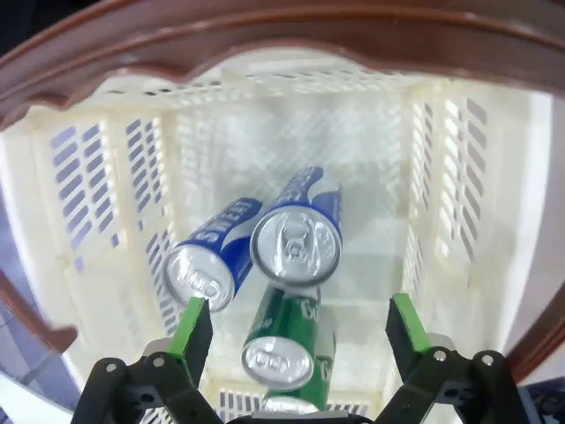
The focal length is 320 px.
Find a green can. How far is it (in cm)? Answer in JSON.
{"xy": [277, 355], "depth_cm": 20.6}
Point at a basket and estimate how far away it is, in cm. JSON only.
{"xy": [438, 159], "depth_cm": 19.6}
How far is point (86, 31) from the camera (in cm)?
8.0
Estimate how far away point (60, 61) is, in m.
0.087
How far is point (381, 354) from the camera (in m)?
0.340
